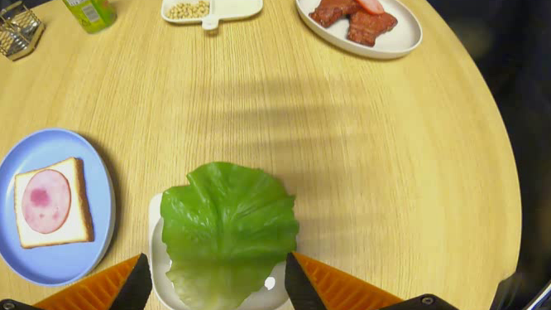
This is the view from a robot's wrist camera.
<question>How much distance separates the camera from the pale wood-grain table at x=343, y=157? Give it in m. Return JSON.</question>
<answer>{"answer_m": 0.287}</answer>
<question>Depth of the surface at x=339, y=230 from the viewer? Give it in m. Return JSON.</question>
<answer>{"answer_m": 0.258}</answer>
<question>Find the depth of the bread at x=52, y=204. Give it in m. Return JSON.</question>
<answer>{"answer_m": 0.217}</answer>
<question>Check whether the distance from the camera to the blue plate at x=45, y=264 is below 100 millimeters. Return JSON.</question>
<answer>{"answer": false}</answer>
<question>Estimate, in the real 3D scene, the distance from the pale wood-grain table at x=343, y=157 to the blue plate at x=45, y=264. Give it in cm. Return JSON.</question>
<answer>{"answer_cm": 36.9}</answer>
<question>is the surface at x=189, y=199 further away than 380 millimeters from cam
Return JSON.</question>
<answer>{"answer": false}</answer>
